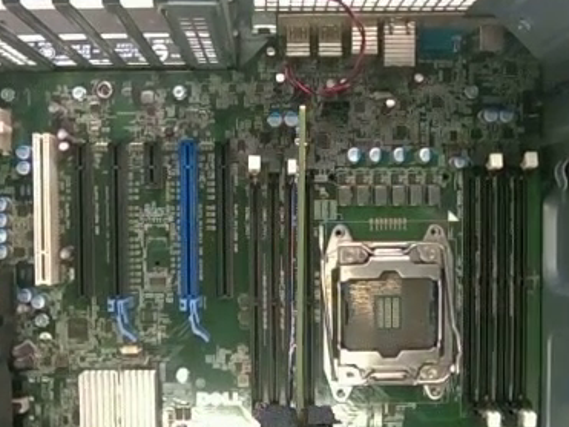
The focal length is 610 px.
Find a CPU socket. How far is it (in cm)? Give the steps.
Location: (387, 291)
Opposite edges: (388, 242), (390, 385)
Size in pixels = √((390 - 388)² + (385 - 242)²) = 143 px
True size ≈ 8.3 cm
Depth = focal length · true size / size in pixels = 610 · 8.3 / 143 = 35.4 cm
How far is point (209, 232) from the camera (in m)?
0.35
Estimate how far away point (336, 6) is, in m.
0.30
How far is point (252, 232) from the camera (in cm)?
35.1
